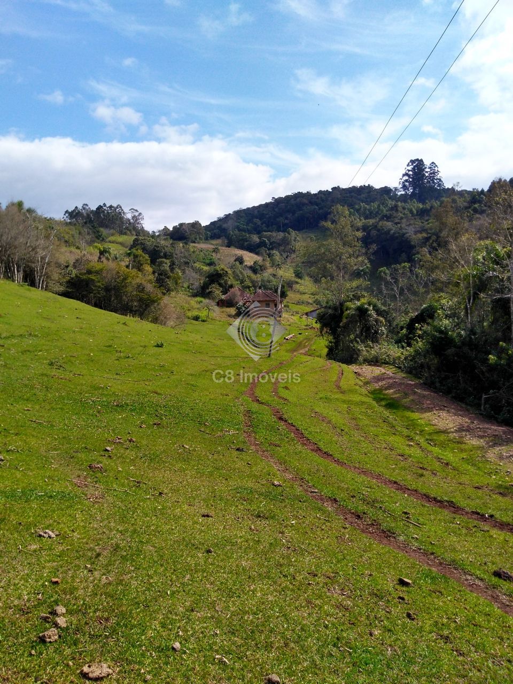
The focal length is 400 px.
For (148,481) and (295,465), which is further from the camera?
(295,465)

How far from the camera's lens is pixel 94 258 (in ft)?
212

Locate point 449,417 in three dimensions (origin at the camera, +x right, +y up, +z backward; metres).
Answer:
(11.62, -4.53, -23.94)

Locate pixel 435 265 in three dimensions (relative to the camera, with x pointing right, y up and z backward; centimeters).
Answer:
(3011, 1292, -6688)

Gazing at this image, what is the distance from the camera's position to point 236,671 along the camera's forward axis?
5363 millimetres

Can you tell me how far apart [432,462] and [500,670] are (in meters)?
11.6

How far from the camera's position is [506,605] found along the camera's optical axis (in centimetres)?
805

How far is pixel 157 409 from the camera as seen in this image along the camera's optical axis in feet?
60.1

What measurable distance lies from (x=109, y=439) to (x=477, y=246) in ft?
118

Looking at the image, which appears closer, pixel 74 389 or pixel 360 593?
pixel 360 593

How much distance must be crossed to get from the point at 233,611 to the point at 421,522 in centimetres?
695

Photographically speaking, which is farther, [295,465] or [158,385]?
[158,385]

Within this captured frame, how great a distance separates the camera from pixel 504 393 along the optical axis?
971 inches

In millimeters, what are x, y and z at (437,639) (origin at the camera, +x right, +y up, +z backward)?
(3062, -5019, -6699)

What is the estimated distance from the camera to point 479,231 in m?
66.4

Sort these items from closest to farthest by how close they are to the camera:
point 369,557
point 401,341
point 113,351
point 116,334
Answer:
1. point 369,557
2. point 113,351
3. point 116,334
4. point 401,341

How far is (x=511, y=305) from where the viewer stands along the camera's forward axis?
2681 cm

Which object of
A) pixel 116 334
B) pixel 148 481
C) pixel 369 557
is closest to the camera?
pixel 369 557

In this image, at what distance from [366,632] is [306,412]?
15555 mm

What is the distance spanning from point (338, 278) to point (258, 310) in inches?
701

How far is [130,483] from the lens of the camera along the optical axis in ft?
35.3

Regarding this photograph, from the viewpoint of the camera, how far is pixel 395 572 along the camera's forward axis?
8.55 meters

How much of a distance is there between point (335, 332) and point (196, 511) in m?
42.0
